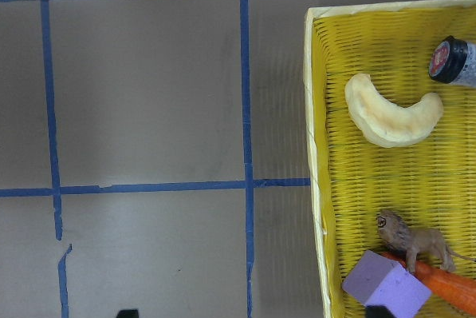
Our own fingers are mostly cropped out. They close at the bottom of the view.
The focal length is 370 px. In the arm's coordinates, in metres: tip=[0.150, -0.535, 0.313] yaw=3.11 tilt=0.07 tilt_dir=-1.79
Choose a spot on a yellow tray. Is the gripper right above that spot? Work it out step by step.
Yellow tray: pixel (386, 41)
Spot straight below the gripper: (231, 220)
Offset right in the image ≈ 0.186 m
Offset up in the image ≈ 0.213 m
Image right, in the arm's axes = (cos(yaw), sin(yaw)) = (cos(3.11), sin(3.11)) = (-1.000, 0.032)
Image up, in the arm's axes = (-sin(yaw), cos(yaw)) = (-0.032, -1.000)
Move = offset right * image right + offset up * image up = 0.186 * (-1.000, 0.032) + 0.213 * (-0.032, -1.000) = (-0.193, -0.207) m
Goal = tip + move = (0.150, -0.535) + (-0.193, -0.207) = (-0.043, -0.742) m
Length of the move = sqrt((-0.193)^2 + (-0.207)^2) = 0.283 m
Lined up (within 0.02 m)? 0.283 >= 0.02, so no
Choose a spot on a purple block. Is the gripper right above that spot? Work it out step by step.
Purple block: pixel (377, 281)
Spot straight below the gripper: (231, 220)
Offset right in the image ≈ 0.159 m
Offset up in the image ≈ -0.062 m
Image right, in the arm's axes = (cos(yaw), sin(yaw)) = (cos(3.11), sin(3.11)) = (-1.000, 0.032)
Image up, in the arm's axes = (-sin(yaw), cos(yaw)) = (-0.032, -1.000)
Move = offset right * image right + offset up * image up = 0.159 * (-1.000, 0.032) + (-0.062) * (-0.032, -1.000) = (-0.157, 0.067) m
Goal = tip + move = (0.150, -0.535) + (-0.157, 0.067) = (-0.007, -0.468) m
Length of the move = sqrt((-0.157)^2 + 0.067^2) = 0.171 m
Lined up (within 0.02 m)? 0.171 >= 0.02, so no
